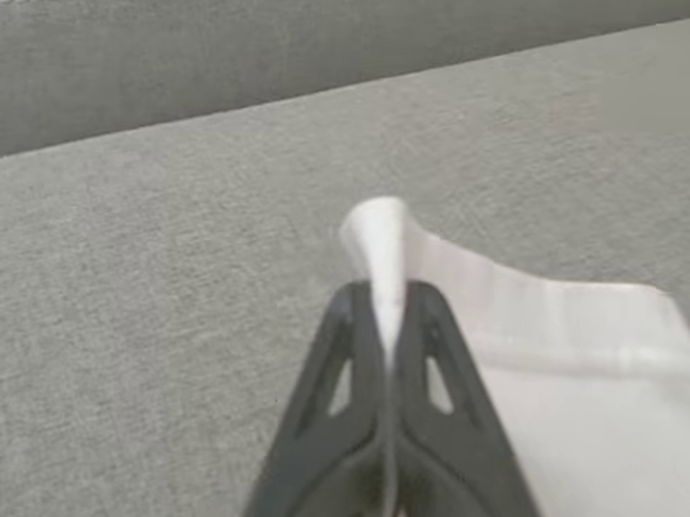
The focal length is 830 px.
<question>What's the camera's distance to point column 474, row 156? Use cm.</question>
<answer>25.8 cm</answer>
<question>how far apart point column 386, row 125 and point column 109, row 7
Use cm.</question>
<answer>15.7 cm</answer>
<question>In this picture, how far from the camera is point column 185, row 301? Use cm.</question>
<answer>21.5 cm</answer>
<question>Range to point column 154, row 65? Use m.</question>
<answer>0.369 m</answer>
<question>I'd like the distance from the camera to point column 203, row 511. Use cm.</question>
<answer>18.1 cm</answer>
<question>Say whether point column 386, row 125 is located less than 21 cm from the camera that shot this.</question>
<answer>no</answer>
